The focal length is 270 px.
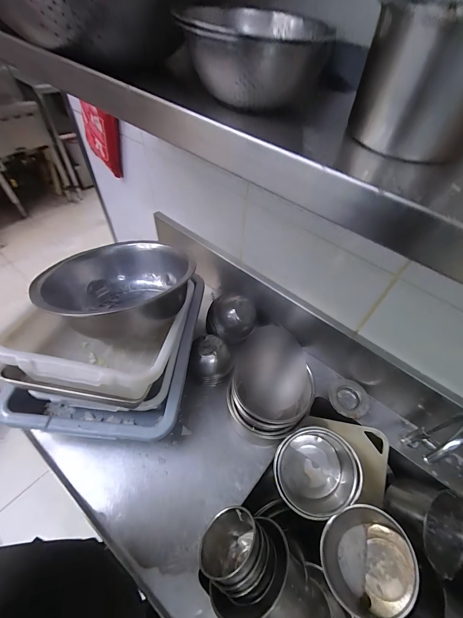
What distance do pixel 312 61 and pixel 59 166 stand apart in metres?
2.523

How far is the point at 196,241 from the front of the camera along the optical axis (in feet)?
2.941

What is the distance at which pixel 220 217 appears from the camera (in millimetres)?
1120

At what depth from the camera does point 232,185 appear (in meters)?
0.943

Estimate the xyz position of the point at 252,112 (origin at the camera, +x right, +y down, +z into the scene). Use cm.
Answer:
(2.9, -25.6, 37.6)

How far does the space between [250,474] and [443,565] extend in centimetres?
51.5

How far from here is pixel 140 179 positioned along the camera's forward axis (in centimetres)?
103.2

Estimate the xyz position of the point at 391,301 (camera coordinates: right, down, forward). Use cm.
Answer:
(36.3, -1.2, 58.7)

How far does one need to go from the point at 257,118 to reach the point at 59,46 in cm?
26.0

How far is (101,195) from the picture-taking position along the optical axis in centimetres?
122.0

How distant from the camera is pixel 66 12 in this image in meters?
0.341

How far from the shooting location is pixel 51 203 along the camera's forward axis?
2368 mm

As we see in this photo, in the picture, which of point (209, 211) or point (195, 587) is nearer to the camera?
point (195, 587)

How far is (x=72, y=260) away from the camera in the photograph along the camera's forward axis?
2.440ft

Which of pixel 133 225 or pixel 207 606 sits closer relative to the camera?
pixel 207 606

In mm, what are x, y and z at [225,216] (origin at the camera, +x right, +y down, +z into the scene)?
(-19, -360, 1105)

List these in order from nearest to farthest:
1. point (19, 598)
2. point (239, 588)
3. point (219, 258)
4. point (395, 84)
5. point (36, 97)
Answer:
point (395, 84), point (19, 598), point (239, 588), point (219, 258), point (36, 97)

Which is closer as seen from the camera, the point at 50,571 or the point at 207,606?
the point at 50,571

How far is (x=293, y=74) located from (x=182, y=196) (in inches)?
30.84

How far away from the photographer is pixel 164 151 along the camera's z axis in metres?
0.831

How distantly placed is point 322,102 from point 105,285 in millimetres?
653

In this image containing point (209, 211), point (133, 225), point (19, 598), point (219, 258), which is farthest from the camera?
point (133, 225)

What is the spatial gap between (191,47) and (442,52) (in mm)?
272
